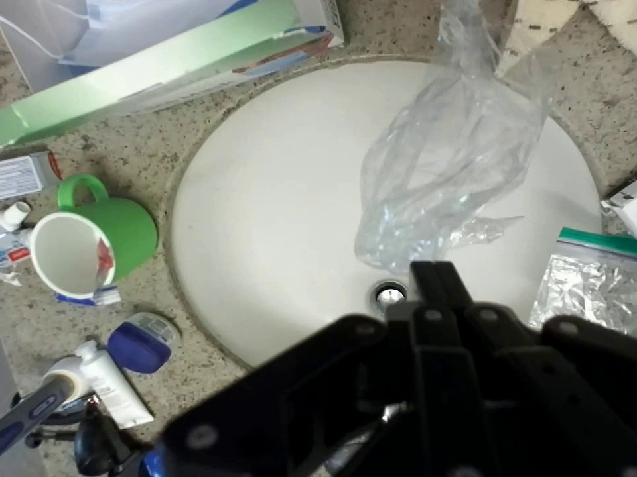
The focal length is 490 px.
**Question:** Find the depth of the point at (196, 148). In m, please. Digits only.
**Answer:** 0.470

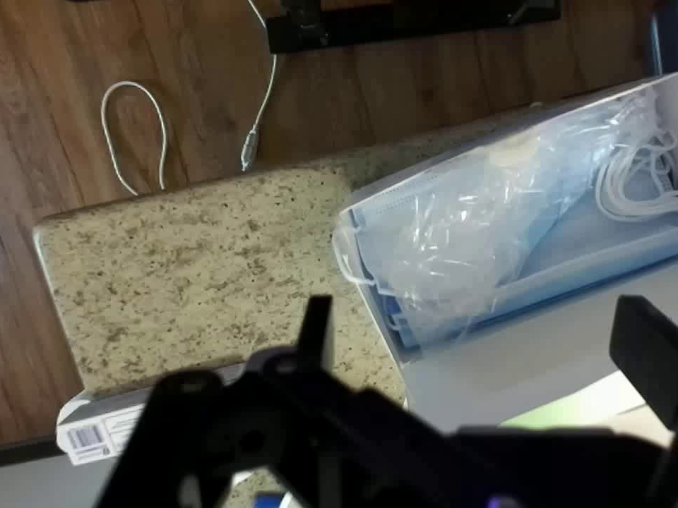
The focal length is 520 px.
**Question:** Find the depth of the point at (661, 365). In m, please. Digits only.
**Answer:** 0.128

